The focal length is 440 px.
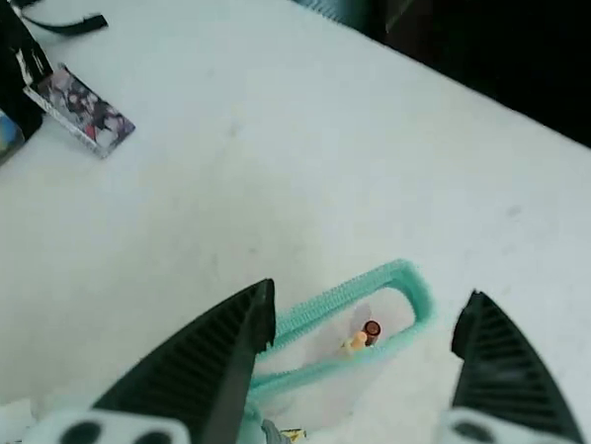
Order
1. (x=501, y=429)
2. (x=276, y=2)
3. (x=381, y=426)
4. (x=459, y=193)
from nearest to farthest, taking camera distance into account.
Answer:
(x=501, y=429), (x=381, y=426), (x=459, y=193), (x=276, y=2)

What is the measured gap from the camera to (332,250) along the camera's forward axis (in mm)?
415

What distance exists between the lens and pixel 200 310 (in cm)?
39.4

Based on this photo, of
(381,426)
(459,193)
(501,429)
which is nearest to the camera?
(501,429)

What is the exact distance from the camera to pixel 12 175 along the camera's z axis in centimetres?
47.5

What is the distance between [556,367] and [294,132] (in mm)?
325

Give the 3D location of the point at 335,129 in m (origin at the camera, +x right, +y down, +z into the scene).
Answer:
(0.043, -0.100, 0.480)

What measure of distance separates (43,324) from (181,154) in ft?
0.678

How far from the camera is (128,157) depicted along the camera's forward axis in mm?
479

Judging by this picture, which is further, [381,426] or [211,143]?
[211,143]

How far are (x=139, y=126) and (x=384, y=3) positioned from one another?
3.061 feet

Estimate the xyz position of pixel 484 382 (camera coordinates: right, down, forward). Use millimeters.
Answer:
(36, 31, 86)

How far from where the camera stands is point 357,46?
0.531 m

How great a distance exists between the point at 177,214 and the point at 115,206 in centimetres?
6.5

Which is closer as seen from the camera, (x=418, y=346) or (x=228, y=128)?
(x=418, y=346)

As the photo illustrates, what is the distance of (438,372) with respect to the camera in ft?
1.171

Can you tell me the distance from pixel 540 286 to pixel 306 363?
21.2 cm

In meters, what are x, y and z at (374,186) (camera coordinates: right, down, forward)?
(0.079, -0.036, 0.443)

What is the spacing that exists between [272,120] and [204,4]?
216 millimetres

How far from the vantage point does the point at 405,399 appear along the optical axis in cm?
34.9

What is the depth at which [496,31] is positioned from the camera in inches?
27.52

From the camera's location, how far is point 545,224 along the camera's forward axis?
0.410 metres

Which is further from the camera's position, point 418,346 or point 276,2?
point 276,2
